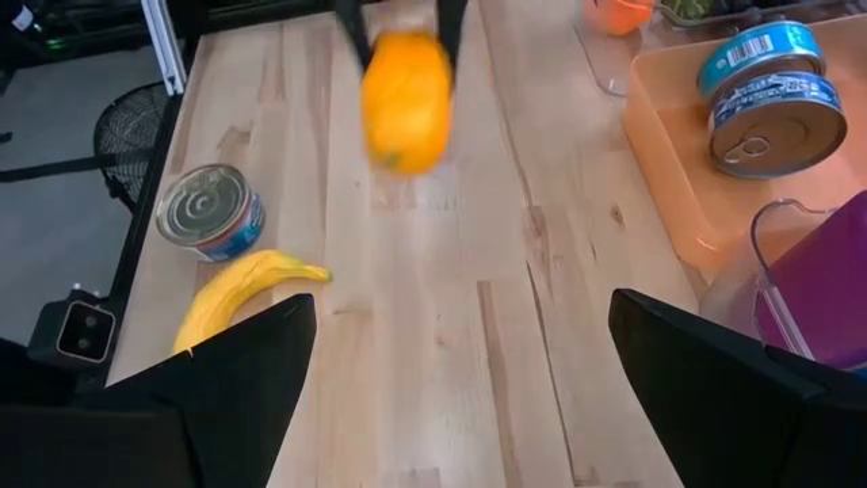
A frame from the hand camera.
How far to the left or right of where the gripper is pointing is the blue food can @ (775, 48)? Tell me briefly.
Something like 25.5 centimeters right.
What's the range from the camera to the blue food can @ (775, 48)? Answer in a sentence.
I'd estimate 33.6 centimeters.
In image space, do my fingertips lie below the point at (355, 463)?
No.
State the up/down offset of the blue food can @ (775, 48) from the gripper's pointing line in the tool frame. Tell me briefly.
Estimate: 7.6 centimeters up.
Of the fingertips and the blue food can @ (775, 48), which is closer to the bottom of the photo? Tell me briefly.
The fingertips are nearer the bottom of the photo than the blue food can @ (775, 48).
